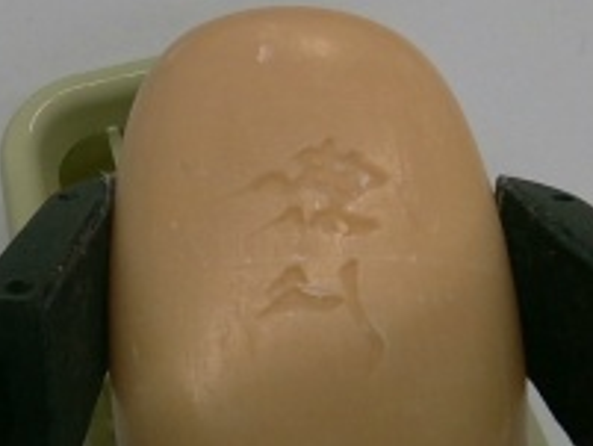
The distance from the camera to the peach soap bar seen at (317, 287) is 0.076 meters.
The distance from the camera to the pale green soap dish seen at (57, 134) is 0.139 meters.
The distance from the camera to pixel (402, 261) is 0.079 meters.
